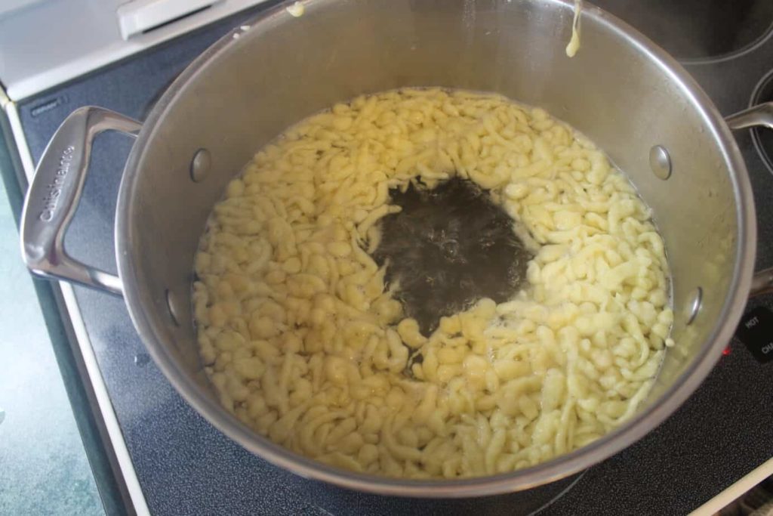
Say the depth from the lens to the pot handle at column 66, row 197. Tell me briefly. The depth is 0.461 m.
